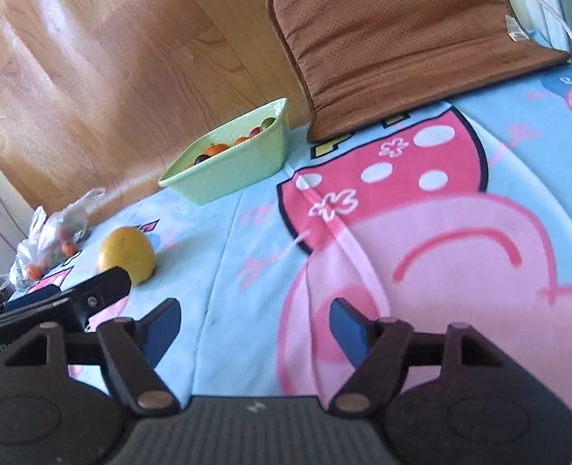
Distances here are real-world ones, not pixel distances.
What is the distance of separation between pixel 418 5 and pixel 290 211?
0.364m

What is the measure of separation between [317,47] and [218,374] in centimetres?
43.8

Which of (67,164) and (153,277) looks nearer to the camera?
(153,277)

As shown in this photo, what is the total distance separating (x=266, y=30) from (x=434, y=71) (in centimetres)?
24.9

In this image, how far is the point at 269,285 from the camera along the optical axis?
231 mm

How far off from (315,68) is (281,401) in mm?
479

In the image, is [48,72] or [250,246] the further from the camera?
[48,72]

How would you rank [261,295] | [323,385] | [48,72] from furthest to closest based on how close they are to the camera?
[48,72]
[261,295]
[323,385]

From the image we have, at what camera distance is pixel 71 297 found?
0.132 meters

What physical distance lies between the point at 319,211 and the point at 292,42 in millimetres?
305

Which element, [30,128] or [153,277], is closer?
[153,277]

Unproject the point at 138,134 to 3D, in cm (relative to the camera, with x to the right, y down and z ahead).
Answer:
(-26.8, -18.0, 54.7)

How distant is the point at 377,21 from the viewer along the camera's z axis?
0.392 meters

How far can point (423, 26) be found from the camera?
389 mm

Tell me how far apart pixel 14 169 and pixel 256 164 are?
0.687 meters

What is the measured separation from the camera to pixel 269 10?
40.3 centimetres

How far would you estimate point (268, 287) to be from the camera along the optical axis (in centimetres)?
23.0

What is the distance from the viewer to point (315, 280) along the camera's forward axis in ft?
0.702

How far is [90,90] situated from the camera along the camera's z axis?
48.2 cm

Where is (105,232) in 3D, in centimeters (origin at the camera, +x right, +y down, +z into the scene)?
(-32.1, 0.2, 53.3)

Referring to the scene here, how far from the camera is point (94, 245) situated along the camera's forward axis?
51.6cm

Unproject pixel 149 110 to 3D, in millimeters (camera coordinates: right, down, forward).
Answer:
(-233, -213, 515)

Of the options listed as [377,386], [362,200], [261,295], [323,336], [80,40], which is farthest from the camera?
[80,40]
